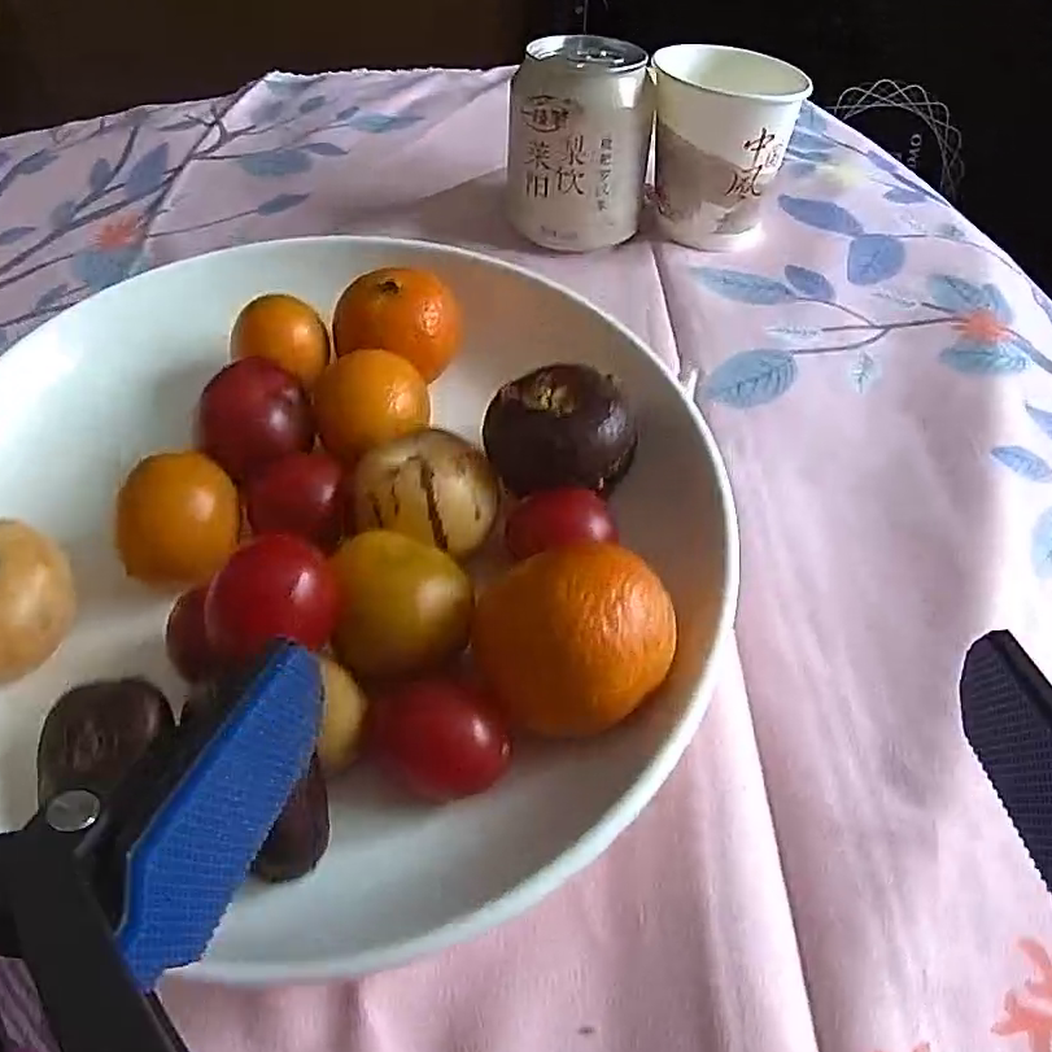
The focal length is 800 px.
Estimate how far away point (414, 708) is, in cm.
15.7
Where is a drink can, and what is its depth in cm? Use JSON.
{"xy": [577, 92], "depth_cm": 31.2}
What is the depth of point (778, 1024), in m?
0.138
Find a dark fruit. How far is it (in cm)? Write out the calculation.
Location: (557, 426)
Opposite edges: (482, 432), (634, 426)
Size in the image = √((634 − 482)² + (432 − 426)²) = 152 px
Actual size ≈ 4.1 cm
Distance from the camera = focal length × actual size / size in the image = 800 × 4.1 / 152 = 21.6 cm
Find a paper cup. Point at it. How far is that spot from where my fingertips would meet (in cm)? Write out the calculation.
Where the fingertips would meet: pixel (651, 639), depth ≈ 12.9 cm
Paper cup: pixel (721, 104), depth ≈ 31.6 cm
Ahead = object depth − fingertip depth = 31.6 − 12.9 = 18.7 cm
Right of the fingertips ≈ 3.1 cm
Down from the fingertips ≈ -16.8 cm
Total distance = √(ahead² + right² + down²) = √(18.7² + 3.1² + (-16.8)²) = 25.3 cm
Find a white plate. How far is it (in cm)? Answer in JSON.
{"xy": [103, 384], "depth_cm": 23.7}
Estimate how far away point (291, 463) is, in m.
0.203
